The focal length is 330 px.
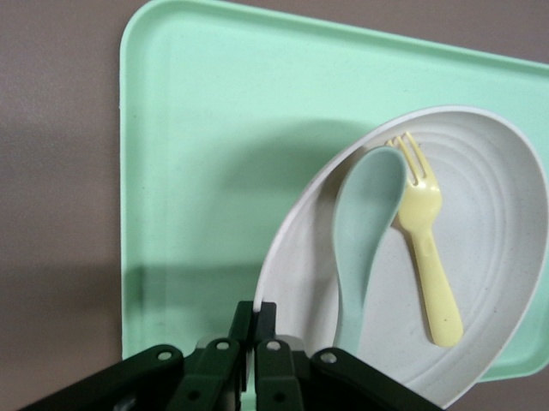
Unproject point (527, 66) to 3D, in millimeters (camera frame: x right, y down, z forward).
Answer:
(182, -104, 240)

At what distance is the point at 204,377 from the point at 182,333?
0.440ft

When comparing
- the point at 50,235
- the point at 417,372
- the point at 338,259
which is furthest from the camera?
the point at 417,372

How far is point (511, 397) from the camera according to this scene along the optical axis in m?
0.33

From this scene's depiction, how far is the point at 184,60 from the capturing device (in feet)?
0.61

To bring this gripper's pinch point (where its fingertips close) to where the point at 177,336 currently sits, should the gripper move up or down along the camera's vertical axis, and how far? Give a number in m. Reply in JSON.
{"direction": "down", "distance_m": 0.021}

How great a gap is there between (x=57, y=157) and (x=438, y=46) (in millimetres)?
243

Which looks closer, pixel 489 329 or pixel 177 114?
pixel 177 114

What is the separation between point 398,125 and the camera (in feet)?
0.52

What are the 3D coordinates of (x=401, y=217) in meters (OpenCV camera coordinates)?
(0.071, 0.004, 0.188)

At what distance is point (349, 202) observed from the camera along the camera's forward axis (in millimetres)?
166

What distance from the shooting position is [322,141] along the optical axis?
0.22 m

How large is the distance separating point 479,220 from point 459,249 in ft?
0.07

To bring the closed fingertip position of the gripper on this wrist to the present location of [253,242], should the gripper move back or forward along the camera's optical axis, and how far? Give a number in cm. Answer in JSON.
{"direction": "forward", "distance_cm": 5.3}

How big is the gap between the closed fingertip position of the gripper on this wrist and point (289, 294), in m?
0.03

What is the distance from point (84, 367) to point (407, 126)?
0.24 metres

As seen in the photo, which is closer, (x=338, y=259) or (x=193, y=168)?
(x=338, y=259)

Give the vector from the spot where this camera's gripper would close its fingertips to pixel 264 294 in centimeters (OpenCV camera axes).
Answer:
(0.4, -2.0, 0.1)

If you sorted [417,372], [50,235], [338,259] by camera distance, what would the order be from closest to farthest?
1. [338,259]
2. [50,235]
3. [417,372]

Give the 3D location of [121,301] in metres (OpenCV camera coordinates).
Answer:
(-0.099, 0.059, 0.209)

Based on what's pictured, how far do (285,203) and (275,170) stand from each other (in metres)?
0.02

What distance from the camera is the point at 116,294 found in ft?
0.68

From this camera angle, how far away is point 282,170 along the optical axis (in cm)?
21.3

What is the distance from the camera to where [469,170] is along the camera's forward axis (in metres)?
0.19

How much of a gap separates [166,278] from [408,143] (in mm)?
162

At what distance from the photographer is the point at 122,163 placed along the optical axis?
18.0cm

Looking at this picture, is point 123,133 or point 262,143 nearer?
point 123,133
